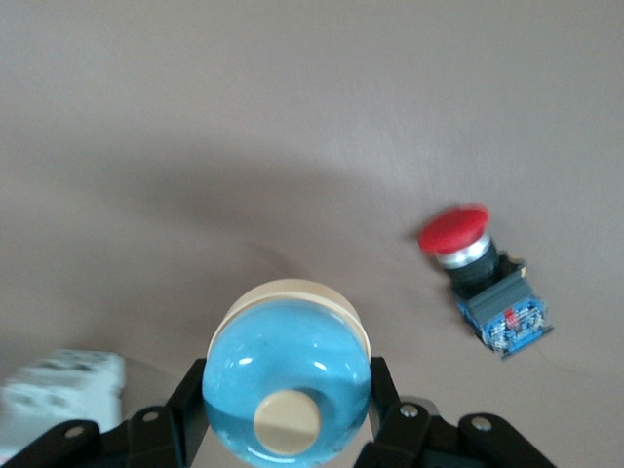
Which one's further back, the spot at pixel (x=271, y=287) or the spot at pixel (x=314, y=156)?
(a) the spot at pixel (x=271, y=287)
(b) the spot at pixel (x=314, y=156)
b
depth of the red push button at (x=478, y=268)
(a) 0.396 m
(b) 0.092 m
(c) 0.191 m
c
How distant is the red push button at (x=478, y=268) from the spot at pixel (x=214, y=253)?
(a) 0.144 m
(b) 0.241 m
a
Depth of the spot at pixel (x=283, y=135) from the viewer?
(a) 0.428 m
(b) 0.884 m
(c) 0.101 m
(d) 0.208 m
d
Camera distance of the spot at pixel (x=214, y=253)?
(a) 0.120 m
(b) 0.066 m
(c) 0.036 m
(d) 0.219 m
d
Tell me the distance from the camera to the spot at pixel (x=224, y=338).
(a) 0.060 m
(b) 0.252 m
(c) 0.123 m
(d) 0.515 m
c
